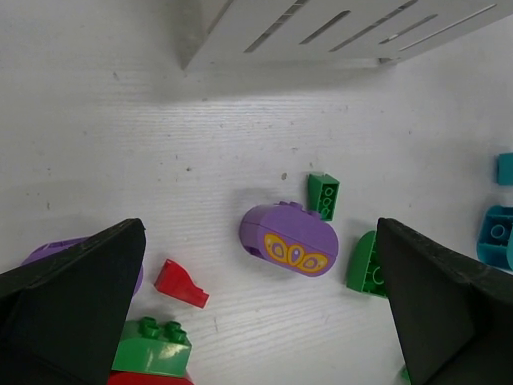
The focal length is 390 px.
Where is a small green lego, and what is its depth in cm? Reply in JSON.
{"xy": [157, 349], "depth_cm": 21.9}
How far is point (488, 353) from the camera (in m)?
0.073
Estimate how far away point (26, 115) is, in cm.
22.1
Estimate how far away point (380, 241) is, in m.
0.147
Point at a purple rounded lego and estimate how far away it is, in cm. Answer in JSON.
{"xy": [284, 234], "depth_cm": 25.3}
